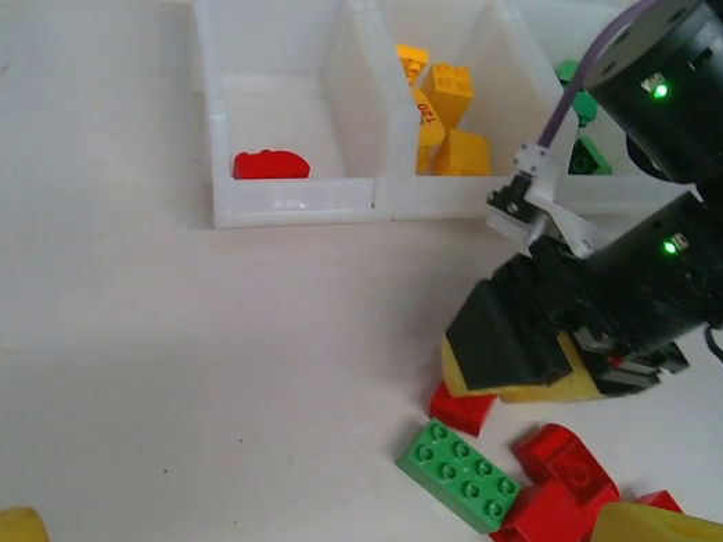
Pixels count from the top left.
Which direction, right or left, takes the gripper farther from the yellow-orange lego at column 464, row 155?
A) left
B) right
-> A
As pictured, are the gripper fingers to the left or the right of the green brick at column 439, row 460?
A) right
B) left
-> B
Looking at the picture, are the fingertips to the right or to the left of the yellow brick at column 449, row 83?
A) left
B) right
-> A
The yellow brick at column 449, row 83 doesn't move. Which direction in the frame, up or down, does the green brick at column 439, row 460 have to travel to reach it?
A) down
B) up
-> B
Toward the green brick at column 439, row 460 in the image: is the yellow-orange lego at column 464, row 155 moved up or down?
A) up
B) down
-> B
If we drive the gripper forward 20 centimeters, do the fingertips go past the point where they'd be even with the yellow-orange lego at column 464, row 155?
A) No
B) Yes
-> A
